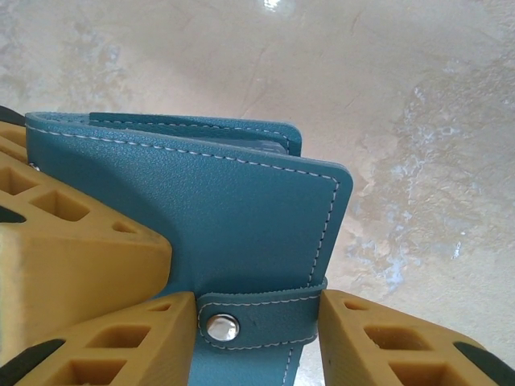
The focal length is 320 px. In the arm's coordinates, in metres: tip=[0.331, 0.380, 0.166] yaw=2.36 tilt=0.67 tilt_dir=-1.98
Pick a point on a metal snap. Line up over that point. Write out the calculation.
Metal snap: pixel (219, 326)
Going straight down, the gripper lands at: (257, 305)
Gap right in the picture ~ -0.009 m
Gap up in the picture ~ -0.005 m
Picture right, in the arm's axes = (cos(yaw), sin(yaw)) = (cos(2.36), sin(2.36)) = (-0.710, 0.704)
Picture up, in the arm's axes = (-sin(yaw), cos(yaw)) = (-0.704, -0.710)
Move = gap right * picture right + gap up * picture up = -0.009 * (-0.710, 0.704) + (-0.005) * (-0.704, -0.710) = (0.010, -0.003) m
Goal = tip + move = (0.331, 0.380) + (0.010, -0.003) = (0.341, 0.377) m
Distance to move = sqrt(0.010**2 + (-0.003)**2) = 0.010 m
Lined up before the move (within 0.02 m)? 0.010 < 0.02, so yes
